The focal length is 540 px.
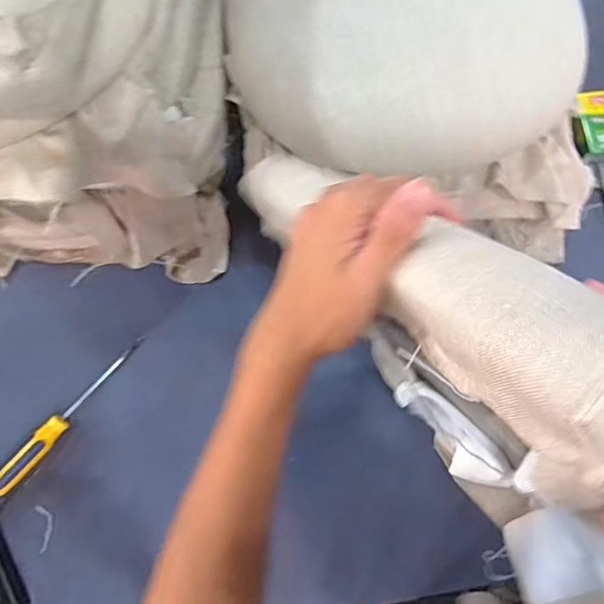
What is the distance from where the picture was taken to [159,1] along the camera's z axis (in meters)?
0.646

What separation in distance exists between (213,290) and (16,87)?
0.402 meters

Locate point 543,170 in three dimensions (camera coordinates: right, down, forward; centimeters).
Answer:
(30.4, -16.4, 62.6)

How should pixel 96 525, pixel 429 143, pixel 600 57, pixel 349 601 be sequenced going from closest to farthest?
pixel 429 143, pixel 349 601, pixel 96 525, pixel 600 57

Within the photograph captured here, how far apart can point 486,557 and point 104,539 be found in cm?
48.0

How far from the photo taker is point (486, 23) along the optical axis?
0.606 m

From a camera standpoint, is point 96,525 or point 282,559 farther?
point 96,525

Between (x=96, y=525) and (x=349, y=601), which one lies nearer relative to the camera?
(x=349, y=601)

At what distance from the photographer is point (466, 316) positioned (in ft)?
0.744

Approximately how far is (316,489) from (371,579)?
125 mm

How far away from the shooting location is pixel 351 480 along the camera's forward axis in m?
0.682

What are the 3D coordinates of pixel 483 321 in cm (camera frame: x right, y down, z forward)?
(7.8, 0.8, 21.7)

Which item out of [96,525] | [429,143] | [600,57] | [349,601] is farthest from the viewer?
[600,57]

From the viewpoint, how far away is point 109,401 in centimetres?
77.8

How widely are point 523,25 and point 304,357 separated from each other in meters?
0.526

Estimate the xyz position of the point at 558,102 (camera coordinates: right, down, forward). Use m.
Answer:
(0.306, -0.237, 0.589)

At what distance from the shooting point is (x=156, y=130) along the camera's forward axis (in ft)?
2.160

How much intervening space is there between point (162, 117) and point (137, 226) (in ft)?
0.471

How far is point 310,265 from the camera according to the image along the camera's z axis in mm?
315

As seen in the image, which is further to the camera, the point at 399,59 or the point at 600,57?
the point at 600,57

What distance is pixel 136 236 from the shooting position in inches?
29.26

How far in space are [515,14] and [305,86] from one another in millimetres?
266

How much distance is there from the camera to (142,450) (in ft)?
2.520
